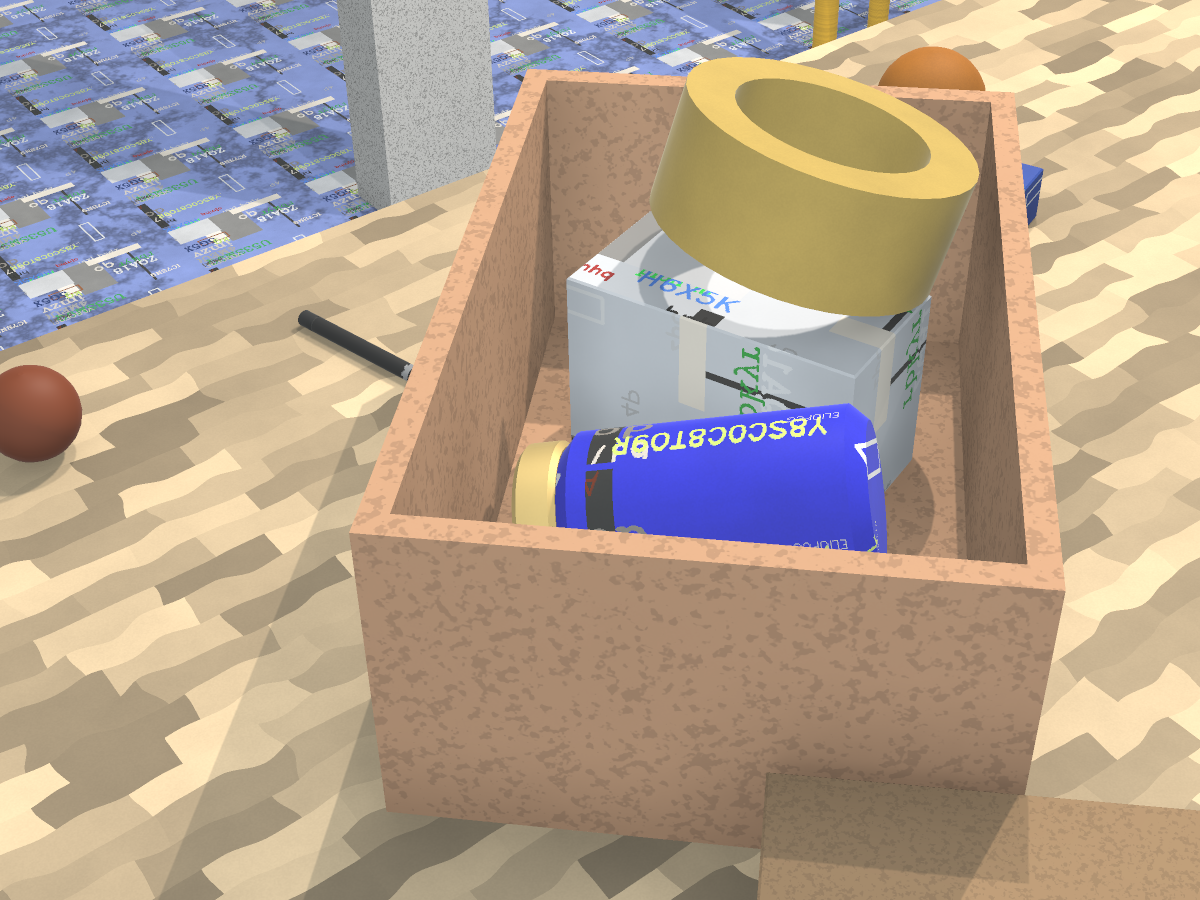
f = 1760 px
- From this vantage point, how far off is the pen near (355, 344)? (in cm) Roughly is fine. Just the number.
= 78
- the depth at the jar near (716, 480)? (in cm) Roughly is fine. Just the number.
= 56
- The spot at (457, 425) — depth? (in cm) Roughly is fine. Just the number.
= 59
